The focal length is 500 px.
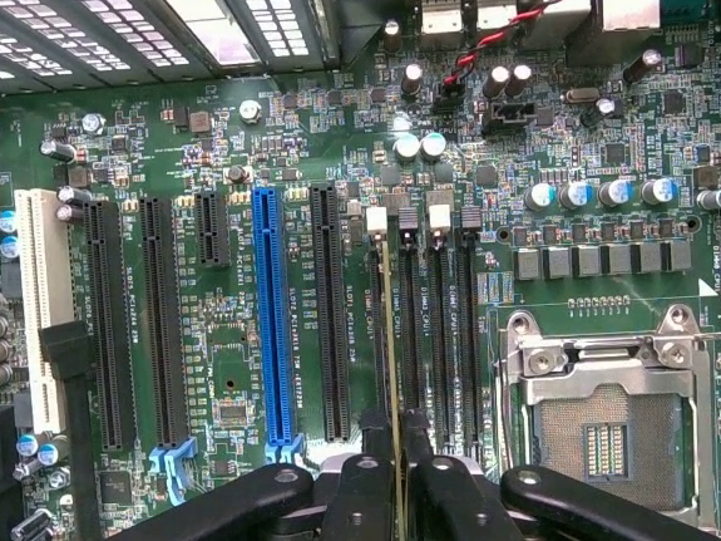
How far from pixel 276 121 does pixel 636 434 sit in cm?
17.2

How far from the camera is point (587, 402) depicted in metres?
0.175

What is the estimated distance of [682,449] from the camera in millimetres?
175

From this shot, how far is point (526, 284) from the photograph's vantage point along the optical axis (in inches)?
6.97

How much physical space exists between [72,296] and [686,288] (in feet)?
0.735

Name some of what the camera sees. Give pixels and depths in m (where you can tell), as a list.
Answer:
- ram (390, 342)
- green motherboard (276, 152): 0.180 m
- processor socket (601, 429): 0.175 m

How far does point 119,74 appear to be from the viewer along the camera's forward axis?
172mm

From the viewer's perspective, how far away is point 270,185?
180 millimetres

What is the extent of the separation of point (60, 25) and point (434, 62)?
0.117 m

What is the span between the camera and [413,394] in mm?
178

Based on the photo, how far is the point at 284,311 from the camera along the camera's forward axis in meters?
0.176

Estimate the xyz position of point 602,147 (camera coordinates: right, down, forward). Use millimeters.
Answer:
(86, -44, 175)

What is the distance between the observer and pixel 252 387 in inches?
7.21

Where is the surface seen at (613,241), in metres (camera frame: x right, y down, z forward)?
(0.090, -0.010, 0.175)

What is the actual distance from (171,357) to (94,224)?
0.055 meters
